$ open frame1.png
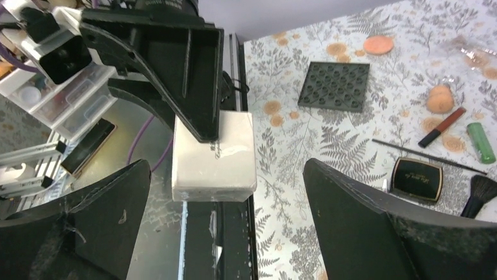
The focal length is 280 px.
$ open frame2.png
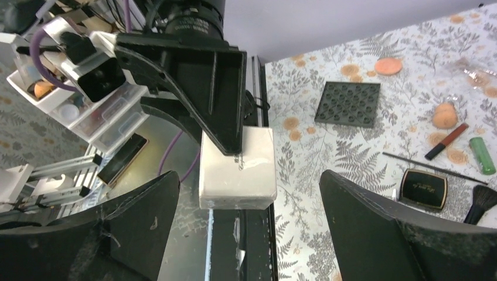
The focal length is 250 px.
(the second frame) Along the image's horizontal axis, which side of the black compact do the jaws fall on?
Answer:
left
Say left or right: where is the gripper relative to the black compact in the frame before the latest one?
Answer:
left
